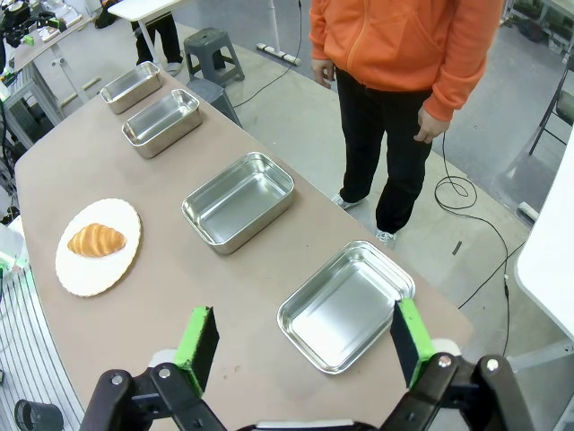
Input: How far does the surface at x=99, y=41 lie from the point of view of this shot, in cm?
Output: ~313.0 cm
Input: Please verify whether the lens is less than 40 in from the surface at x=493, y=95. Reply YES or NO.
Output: NO
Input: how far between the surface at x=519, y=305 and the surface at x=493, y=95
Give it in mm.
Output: ~1567 mm
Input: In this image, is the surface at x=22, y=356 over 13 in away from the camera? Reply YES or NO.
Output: YES
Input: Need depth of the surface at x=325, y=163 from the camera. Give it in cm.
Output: ~178.7 cm
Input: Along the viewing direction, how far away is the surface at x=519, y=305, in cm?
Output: ~120.1 cm
